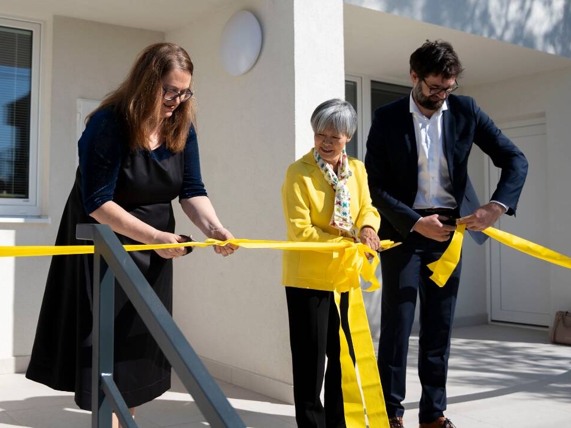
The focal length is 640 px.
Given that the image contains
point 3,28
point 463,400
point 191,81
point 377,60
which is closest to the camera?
point 191,81

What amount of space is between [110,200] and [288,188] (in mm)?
841

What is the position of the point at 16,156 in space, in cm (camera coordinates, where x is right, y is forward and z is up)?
(-219, 519, 47)

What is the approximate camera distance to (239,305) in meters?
4.67

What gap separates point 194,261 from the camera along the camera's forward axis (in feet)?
17.1

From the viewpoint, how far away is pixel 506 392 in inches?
179

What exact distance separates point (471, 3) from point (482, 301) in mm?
3764

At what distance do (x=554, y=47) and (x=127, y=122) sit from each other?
5312mm

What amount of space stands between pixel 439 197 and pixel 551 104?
14.7 feet

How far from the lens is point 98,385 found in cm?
182

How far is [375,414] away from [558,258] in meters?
1.36

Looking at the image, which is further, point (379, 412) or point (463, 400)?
point (463, 400)

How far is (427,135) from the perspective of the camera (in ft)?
10.4

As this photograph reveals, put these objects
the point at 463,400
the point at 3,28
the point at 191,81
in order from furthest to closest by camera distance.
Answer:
1. the point at 3,28
2. the point at 463,400
3. the point at 191,81

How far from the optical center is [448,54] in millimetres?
2982

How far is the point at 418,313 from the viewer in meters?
7.16

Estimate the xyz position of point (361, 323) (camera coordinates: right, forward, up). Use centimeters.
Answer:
(35, 293, -50)

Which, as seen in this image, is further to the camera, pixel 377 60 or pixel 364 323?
pixel 377 60

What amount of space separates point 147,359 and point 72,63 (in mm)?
3411

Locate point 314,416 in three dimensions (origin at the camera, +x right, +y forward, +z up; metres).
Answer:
(0.13, 2.87, -0.91)

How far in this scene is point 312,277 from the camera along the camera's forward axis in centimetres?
285

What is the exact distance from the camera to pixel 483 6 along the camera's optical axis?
5860 mm
